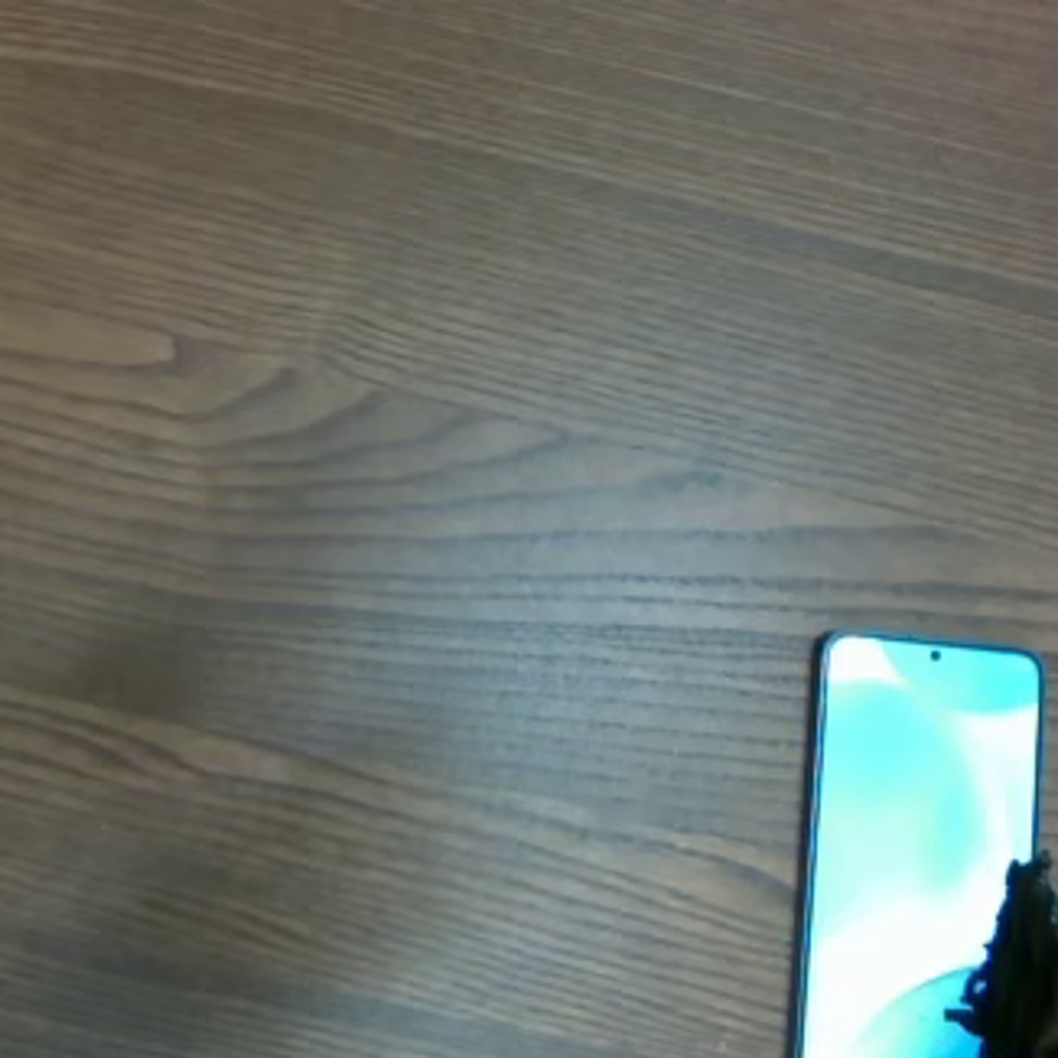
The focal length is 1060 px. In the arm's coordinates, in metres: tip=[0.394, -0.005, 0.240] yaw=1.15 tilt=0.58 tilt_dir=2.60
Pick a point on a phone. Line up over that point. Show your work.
Phone: at (929, 704)
Where the gripper would land: (352, 783)
Error right in the picture ~ 0.186 m
Error up in the picture ~ 0.026 m
Picture right, in the arm's axes = (cos(yaw), sin(yaw)) = (cos(1.15), sin(1.15)) = (0.408, 0.913)
Picture up, in the arm's axes = (-sin(yaw), cos(yaw)) = (-0.913, 0.408)
Move = error right * picture right + error up * picture up = 0.186 * (0.408, 0.913) + 0.026 * (-0.913, 0.408) = (0.052, 0.180) m
Target = tip + move = (0.394, -0.005) + (0.052, 0.180) = (0.446, 0.175) m
Distance to move = sqrt(0.052**2 + 0.180**2) = 0.187 m
Lined up already (within 0.02 m)? 0.187 >= 0.02, so no
